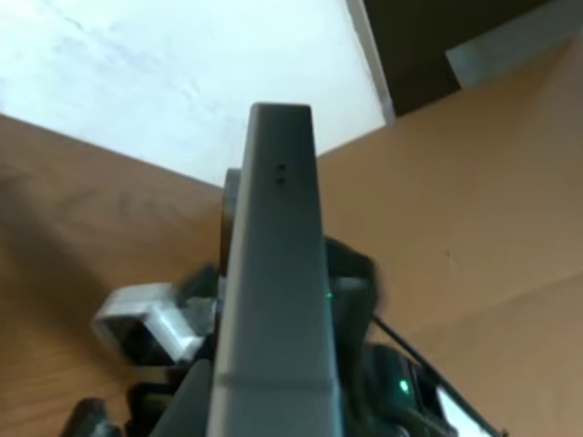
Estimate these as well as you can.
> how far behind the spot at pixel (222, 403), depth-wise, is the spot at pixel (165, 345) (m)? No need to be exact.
The gap is 0.23 m.
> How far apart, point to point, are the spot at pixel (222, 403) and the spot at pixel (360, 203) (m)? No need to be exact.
Somewhere around 1.13 m.
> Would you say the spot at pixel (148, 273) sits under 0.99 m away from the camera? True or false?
true
